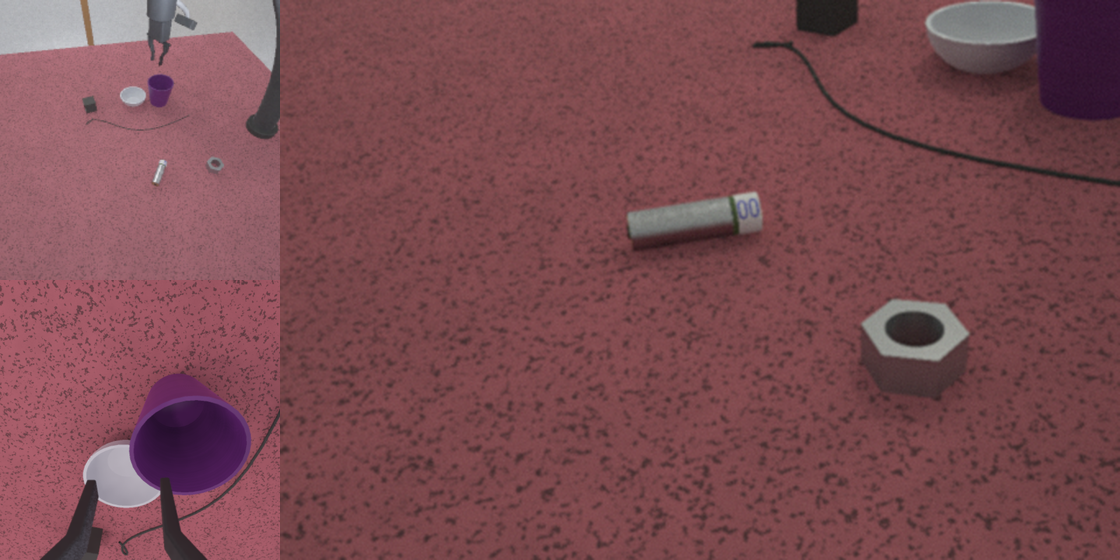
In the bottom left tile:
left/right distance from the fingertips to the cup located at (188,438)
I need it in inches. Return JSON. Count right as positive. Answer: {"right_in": 1.9}
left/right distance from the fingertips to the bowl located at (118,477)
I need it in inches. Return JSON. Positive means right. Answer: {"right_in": -0.9}
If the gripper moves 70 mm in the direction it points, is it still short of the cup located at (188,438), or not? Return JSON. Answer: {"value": true}
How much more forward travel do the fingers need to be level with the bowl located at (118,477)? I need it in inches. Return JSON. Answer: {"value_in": 4.7}
